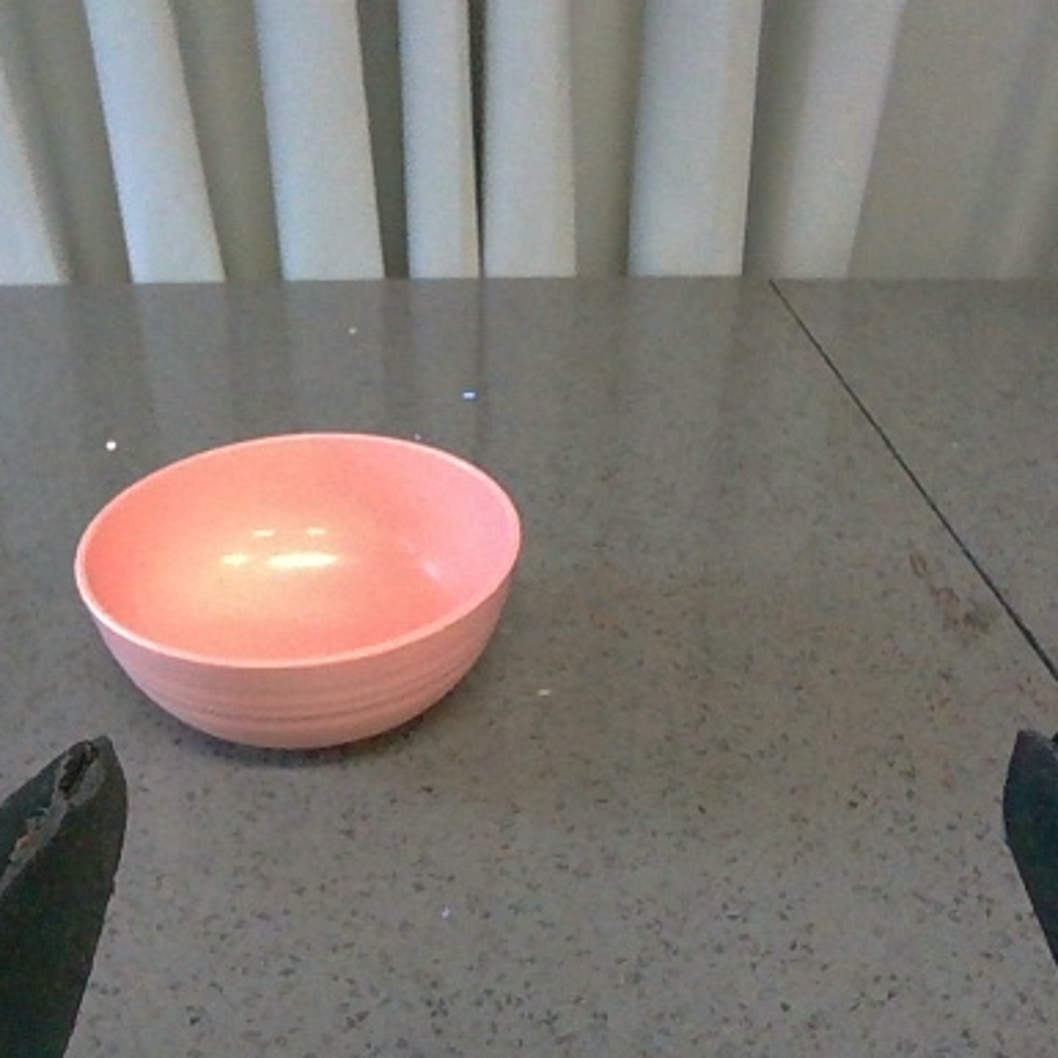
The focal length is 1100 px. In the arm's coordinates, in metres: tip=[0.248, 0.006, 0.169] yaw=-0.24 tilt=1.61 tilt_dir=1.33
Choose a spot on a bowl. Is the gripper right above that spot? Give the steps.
Bowl: at (300, 589)
Spot straight below the gripper: below the image
Offset right in the image ≈ -0.064 m
Offset up in the image ≈ 0.253 m
Image right, in the arm's axes = (cos(yaw), sin(yaw)) = (cos(-0.24), sin(-0.24)) = (0.971, -0.238)
Image up, in the arm's axes = (-sin(yaw), cos(yaw)) = (0.238, 0.971)
Move = offset right · image right + offset up · image up = -0.064 · (0.971, -0.238) + 0.253 · (0.238, 0.971) = (-0.002, 0.261) m
Target = tip + move = (0.248, 0.006) + (-0.002, 0.261) = (0.246, 0.267) m
Length of the move = √((-0.002)² + 0.261²) = 0.261 m
Lined up (within 0.02 m)? 0.261 ≥ 0.02, so no
